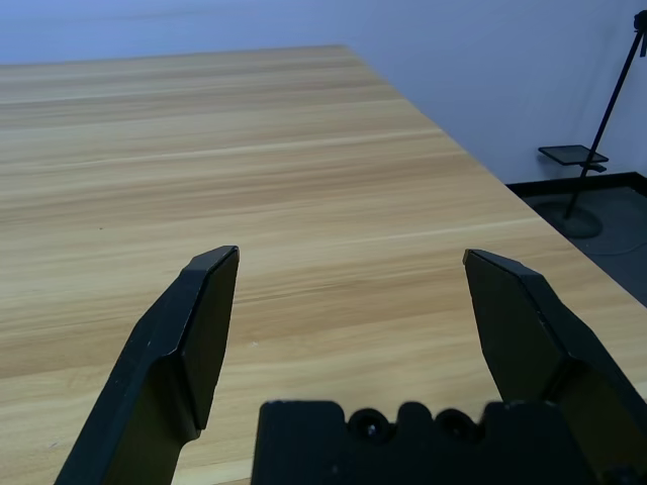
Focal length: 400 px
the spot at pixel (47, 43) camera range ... 76.4 centimeters.
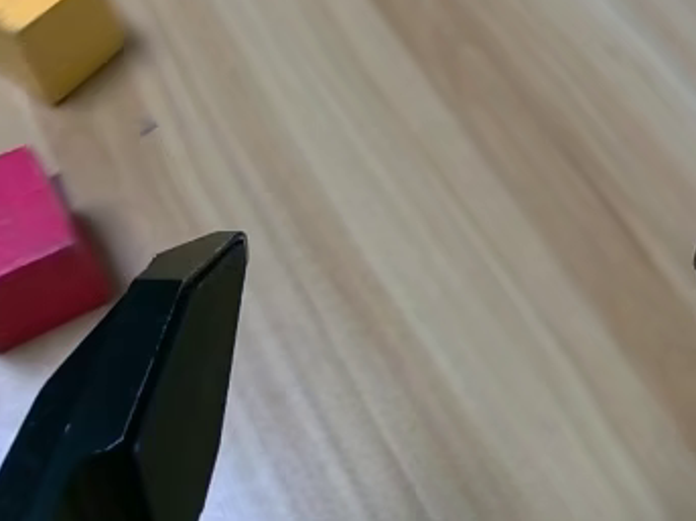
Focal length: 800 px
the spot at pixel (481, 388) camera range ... 23.7 centimeters.
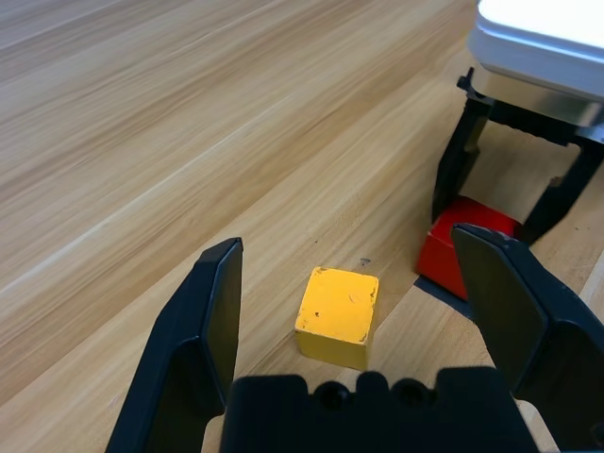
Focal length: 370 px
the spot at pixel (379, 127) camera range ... 33.2 centimeters.
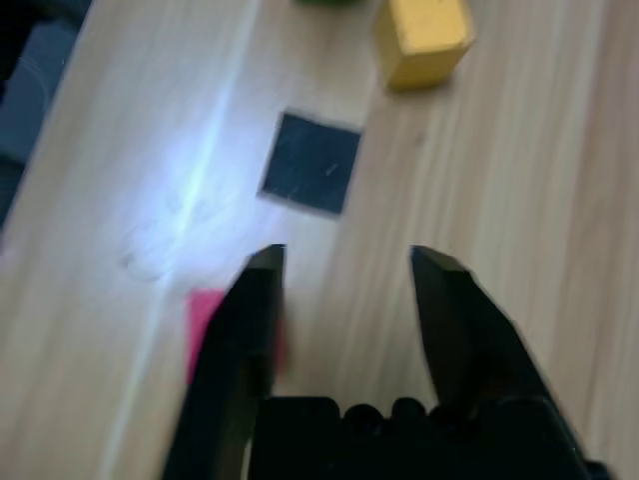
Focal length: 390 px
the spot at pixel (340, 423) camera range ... 6.0 centimeters.
